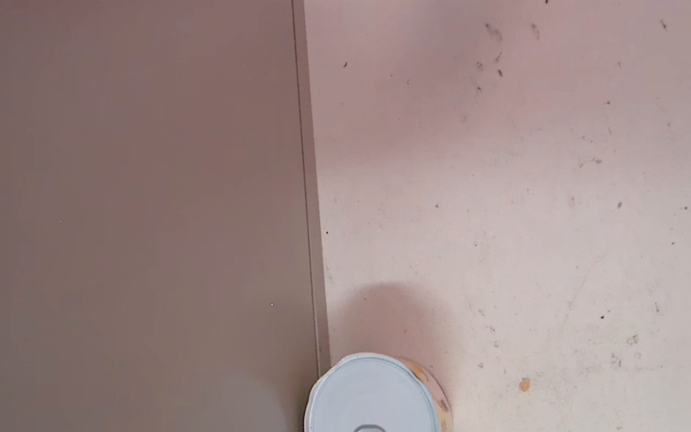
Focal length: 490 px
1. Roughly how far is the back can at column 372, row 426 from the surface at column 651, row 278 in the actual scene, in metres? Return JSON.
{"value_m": 0.182}
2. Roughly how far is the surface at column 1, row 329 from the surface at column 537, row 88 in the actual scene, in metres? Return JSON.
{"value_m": 0.331}
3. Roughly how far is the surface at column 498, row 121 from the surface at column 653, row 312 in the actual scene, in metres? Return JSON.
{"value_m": 0.145}
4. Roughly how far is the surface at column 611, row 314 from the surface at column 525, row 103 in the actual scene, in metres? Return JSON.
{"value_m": 0.139}
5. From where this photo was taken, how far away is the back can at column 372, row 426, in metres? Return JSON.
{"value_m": 0.262}
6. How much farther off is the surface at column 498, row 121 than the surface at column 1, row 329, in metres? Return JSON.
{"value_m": 0.229}
